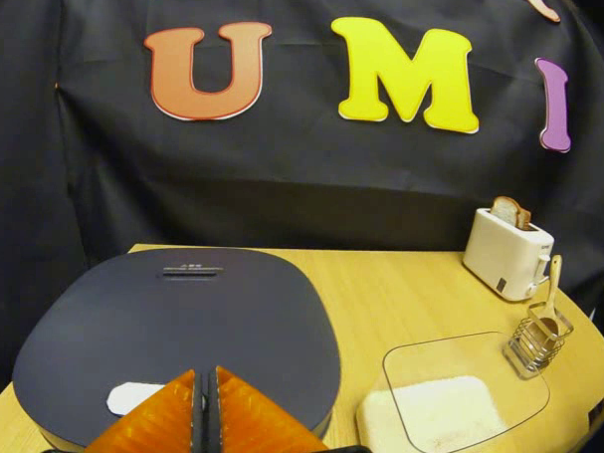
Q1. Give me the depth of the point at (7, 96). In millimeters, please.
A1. 465 millimeters

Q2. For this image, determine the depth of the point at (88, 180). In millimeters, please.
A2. 699 millimeters

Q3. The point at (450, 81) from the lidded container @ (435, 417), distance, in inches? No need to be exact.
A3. 28 inches

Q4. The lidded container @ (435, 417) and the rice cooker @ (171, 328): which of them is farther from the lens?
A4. the lidded container

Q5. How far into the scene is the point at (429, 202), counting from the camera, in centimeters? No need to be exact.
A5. 73 centimeters

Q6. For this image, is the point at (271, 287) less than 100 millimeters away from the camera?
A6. no

